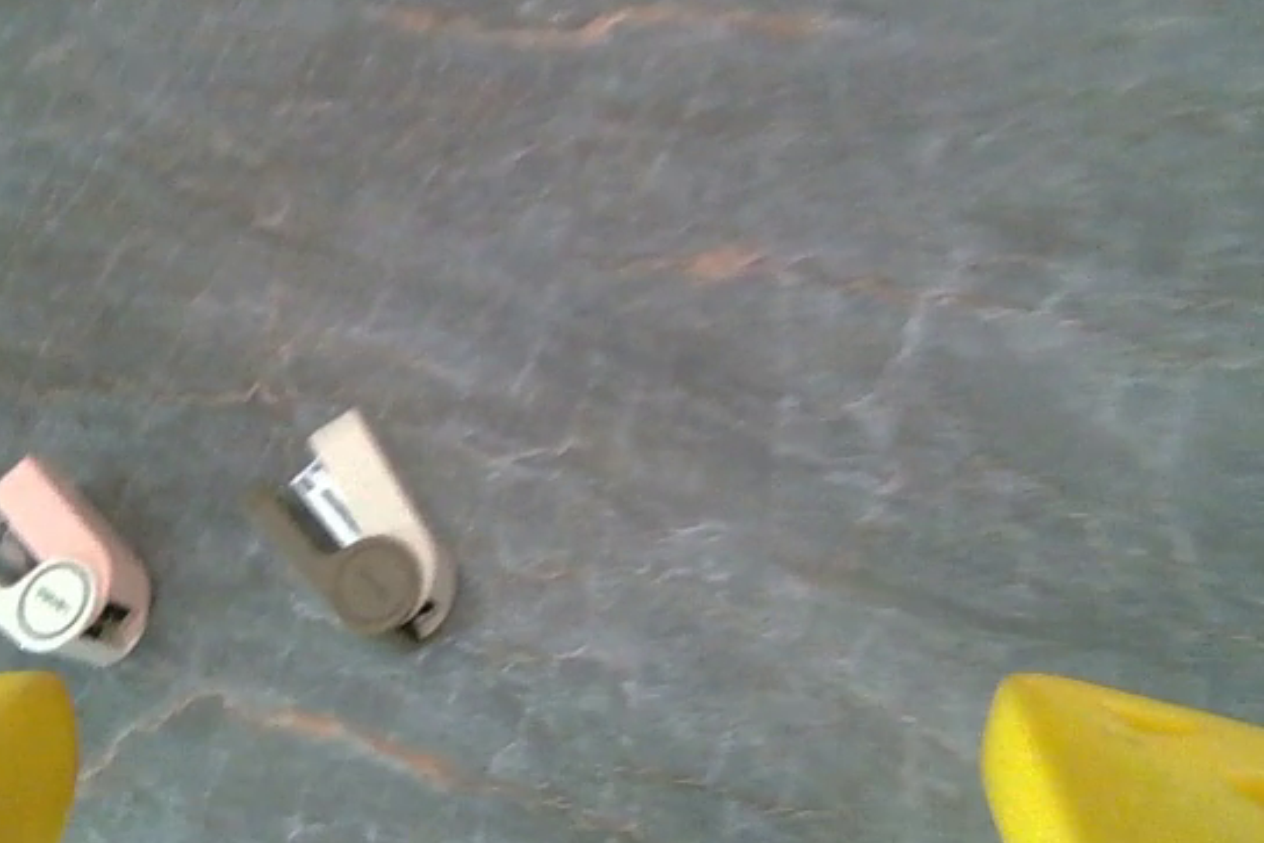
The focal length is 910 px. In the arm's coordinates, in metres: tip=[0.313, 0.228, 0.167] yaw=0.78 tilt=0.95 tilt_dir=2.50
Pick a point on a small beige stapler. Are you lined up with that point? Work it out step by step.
Small beige stapler: pixel (370, 549)
Where the gripper would land if lowered straight down: (653, 792)
Error right in the image ≈ -0.068 m
Error up in the image ≈ 0.058 m
Image right, in the arm's axes = (cos(yaw), sin(yaw)) = (cos(0.78), sin(0.78)) = (0.711, 0.703)
Image up, in the arm's axes = (-sin(yaw), cos(yaw)) = (-0.703, 0.711)
Move = error right × image right + error up × image up = -0.068 × (0.711, 0.703) + 0.058 × (-0.703, 0.711) = (-0.089, -0.007) m
Goal = tip + move = (0.313, 0.228) + (-0.089, -0.007) = (0.224, 0.221) m
Length of the move = √((-0.089)² + (-0.007)²) = 0.089 m
Lined up (within 0.02 m)? 0.089 ≥ 0.02, so no
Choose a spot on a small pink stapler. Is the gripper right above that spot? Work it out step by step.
Small pink stapler: pixel (38, 570)
Where the gripper would land if lowered straight down: (653, 792)
Error right in the image ≈ -0.166 m
Error up in the image ≈ 0.056 m
Image right, in the arm's axes = (cos(yaw), sin(yaw)) = (cos(0.78), sin(0.78)) = (0.711, 0.703)
Image up, in the arm's axes = (-sin(yaw), cos(yaw)) = (-0.703, 0.711)
Move = error right × image right + error up × image up = -0.166 × (0.711, 0.703) + 0.056 × (-0.703, 0.711) = (-0.157, -0.077) m
Goal = tip + move = (0.313, 0.228) + (-0.157, -0.077) = (0.156, 0.151) m
Length of the move = √((-0.157)² + (-0.077)²) = 0.175 m
Lined up (within 0.02 m)? 0.175 ≥ 0.02, so no
